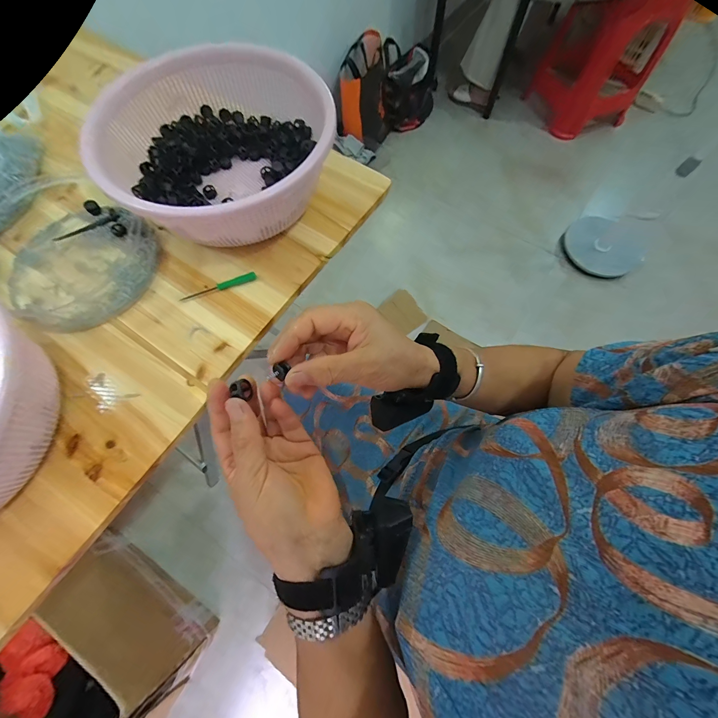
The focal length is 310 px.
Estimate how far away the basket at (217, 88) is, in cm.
40.5
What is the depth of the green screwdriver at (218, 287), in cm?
40.1
